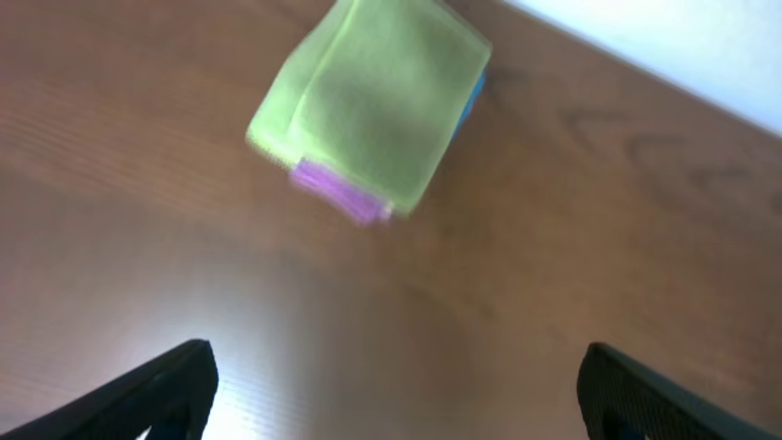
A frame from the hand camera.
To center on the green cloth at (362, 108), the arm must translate left.
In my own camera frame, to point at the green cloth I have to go up.
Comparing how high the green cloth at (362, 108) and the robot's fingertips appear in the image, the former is higher.
